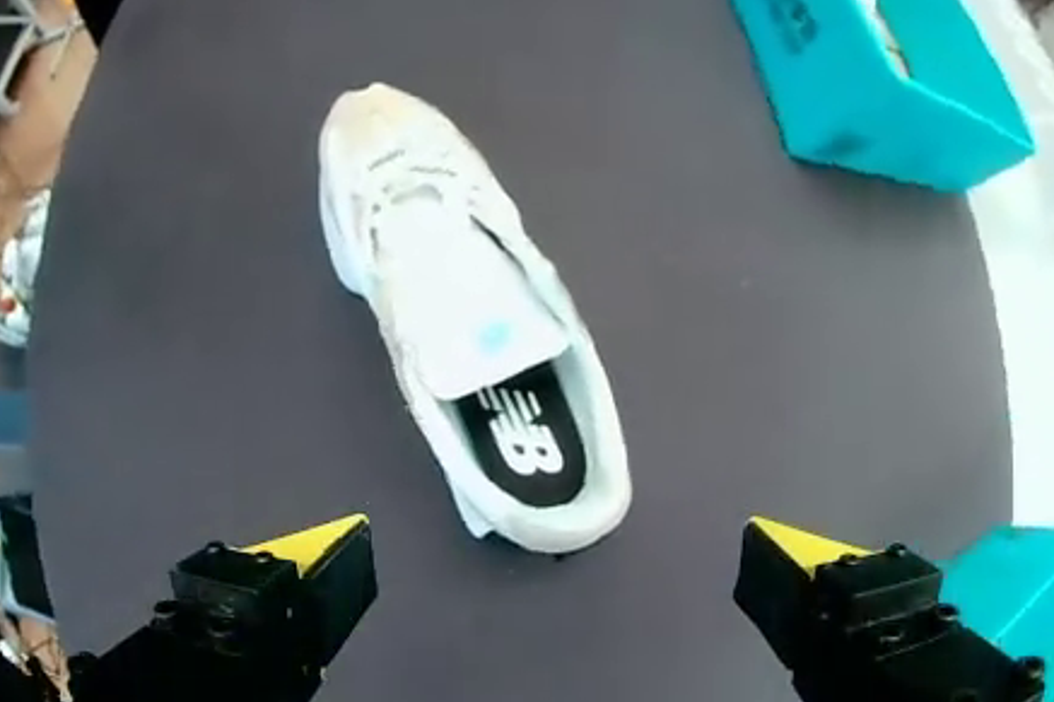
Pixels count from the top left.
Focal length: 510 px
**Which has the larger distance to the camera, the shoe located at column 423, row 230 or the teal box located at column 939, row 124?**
teal box

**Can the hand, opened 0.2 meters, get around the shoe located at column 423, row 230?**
yes

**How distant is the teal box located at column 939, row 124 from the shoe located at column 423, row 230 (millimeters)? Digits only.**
422

